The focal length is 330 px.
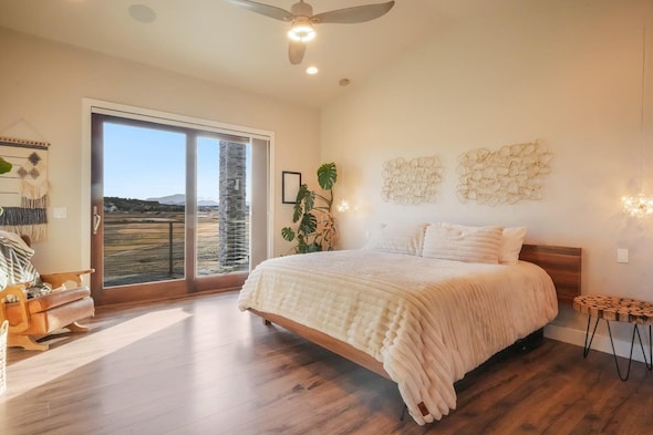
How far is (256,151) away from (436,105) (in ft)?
8.73

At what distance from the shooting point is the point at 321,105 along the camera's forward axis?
5.66 m

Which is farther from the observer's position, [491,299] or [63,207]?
[63,207]

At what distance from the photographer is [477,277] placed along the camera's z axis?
92.2 inches

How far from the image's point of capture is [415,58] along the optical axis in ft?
14.2

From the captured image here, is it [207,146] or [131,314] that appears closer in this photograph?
[131,314]

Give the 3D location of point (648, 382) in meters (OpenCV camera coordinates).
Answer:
(2.21, 1.14, 2.33)

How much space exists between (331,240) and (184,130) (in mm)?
2785

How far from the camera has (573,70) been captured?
3067 millimetres

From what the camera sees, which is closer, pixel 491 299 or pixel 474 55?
pixel 491 299

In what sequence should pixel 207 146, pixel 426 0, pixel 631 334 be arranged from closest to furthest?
pixel 631 334
pixel 426 0
pixel 207 146

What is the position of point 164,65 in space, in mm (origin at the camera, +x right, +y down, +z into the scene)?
(-2033, -1896, 4046)

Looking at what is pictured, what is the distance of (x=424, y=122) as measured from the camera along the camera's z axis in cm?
428

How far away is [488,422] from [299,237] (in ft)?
12.6

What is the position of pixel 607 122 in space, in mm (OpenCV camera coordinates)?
(2404, -817, 2886)

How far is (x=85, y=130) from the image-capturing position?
11.8 feet

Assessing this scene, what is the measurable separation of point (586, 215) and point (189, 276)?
4513 millimetres

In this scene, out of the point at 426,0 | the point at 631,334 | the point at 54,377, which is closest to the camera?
the point at 54,377

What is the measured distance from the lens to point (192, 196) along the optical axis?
4445mm

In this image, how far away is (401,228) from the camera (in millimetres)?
3876

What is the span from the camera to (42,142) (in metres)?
3.36

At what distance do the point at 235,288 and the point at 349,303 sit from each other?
10.1ft

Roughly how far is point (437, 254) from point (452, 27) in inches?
108
